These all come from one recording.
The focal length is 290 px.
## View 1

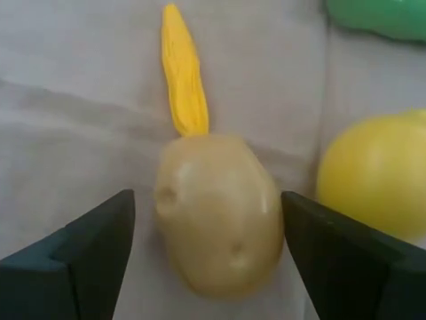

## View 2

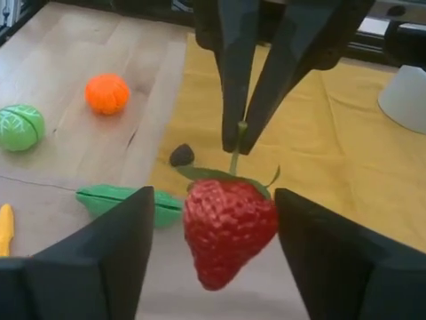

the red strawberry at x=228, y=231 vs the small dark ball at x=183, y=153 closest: red strawberry
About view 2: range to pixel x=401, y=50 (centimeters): 16.1
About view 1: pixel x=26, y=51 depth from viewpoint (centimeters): 12.1
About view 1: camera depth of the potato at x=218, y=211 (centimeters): 8.9
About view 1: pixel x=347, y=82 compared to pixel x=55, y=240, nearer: pixel x=55, y=240
